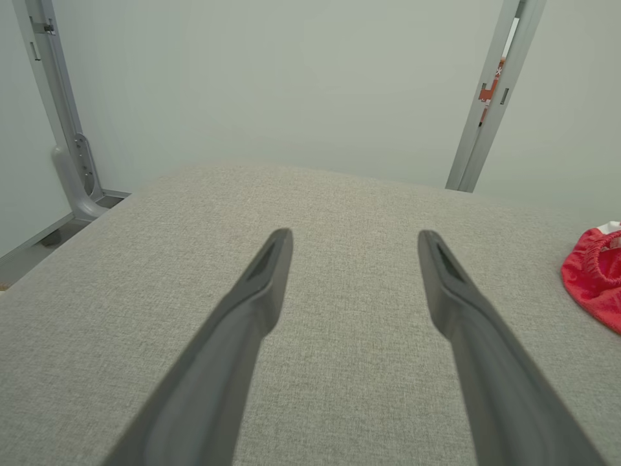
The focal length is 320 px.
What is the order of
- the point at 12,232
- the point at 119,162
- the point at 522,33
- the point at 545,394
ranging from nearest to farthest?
the point at 545,394
the point at 522,33
the point at 12,232
the point at 119,162

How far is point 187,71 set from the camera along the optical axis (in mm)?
742

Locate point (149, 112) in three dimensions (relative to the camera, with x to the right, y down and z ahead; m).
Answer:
(-0.398, -0.299, 0.814)

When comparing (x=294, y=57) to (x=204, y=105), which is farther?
(x=204, y=105)

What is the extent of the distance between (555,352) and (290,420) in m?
0.208

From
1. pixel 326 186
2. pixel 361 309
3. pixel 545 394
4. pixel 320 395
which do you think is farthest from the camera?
pixel 326 186

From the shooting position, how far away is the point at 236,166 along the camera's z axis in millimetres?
501

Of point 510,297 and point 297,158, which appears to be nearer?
point 510,297

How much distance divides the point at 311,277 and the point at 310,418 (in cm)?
11.6

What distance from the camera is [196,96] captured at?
77.0 cm

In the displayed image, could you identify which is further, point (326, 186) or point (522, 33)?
point (522, 33)

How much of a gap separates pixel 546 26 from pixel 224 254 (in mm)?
744

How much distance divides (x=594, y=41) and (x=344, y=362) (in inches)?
31.55

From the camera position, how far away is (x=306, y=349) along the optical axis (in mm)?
229

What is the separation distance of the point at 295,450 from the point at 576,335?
0.792 ft

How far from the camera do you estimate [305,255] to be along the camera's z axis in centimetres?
30.8

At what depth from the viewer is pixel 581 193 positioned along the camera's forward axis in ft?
2.358

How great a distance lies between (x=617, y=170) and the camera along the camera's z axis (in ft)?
2.202

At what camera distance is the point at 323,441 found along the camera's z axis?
0.186 metres

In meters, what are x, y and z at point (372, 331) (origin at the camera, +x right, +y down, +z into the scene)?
(0.048, 0.075, 0.241)

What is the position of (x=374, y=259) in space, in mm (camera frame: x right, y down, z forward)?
(63, 26, 306)

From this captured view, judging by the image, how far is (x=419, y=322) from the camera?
24.8cm

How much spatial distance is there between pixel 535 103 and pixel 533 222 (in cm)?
41.0
